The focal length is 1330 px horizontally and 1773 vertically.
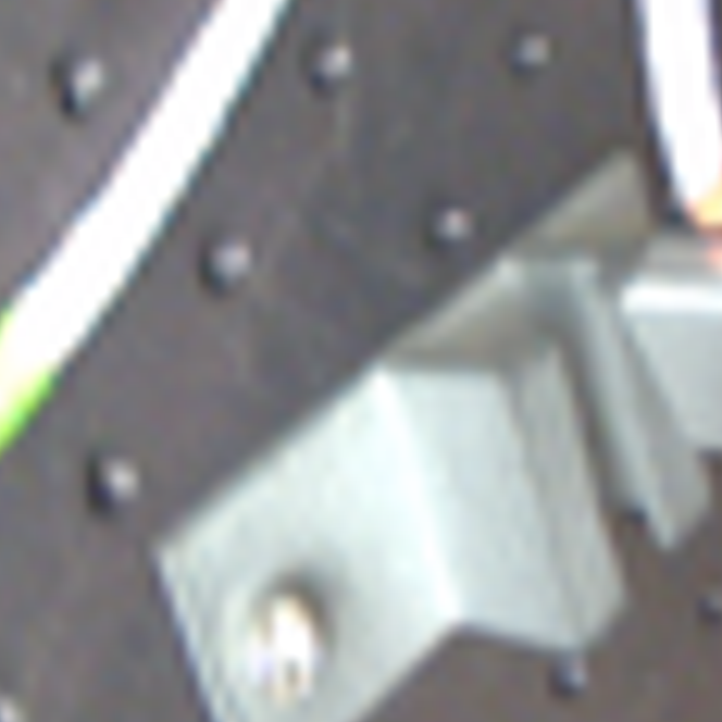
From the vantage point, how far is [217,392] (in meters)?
0.159

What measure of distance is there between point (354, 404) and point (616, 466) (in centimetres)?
3.8

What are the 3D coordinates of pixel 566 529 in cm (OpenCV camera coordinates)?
(2.4, 1.5, 15.4)

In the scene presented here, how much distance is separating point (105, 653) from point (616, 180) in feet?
0.300

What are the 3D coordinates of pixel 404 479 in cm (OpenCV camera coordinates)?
(0.6, 1.1, 16.9)

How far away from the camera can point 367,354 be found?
171mm

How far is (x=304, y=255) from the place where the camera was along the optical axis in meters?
0.165

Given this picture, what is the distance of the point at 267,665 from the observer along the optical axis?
0.155m

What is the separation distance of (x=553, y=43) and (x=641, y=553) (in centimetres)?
6.0

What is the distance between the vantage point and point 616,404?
6.74 inches

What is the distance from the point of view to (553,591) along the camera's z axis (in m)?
0.156

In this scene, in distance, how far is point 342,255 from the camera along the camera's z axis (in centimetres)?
16.9

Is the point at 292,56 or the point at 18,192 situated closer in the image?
the point at 18,192

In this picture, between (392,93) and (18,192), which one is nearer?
(18,192)

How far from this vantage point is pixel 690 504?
0.557 ft

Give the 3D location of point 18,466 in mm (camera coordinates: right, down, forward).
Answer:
(-38, 9, 144)

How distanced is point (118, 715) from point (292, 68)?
0.063 metres

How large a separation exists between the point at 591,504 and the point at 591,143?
53 millimetres

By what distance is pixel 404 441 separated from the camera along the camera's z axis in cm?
16.9

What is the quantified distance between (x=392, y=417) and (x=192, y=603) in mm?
32
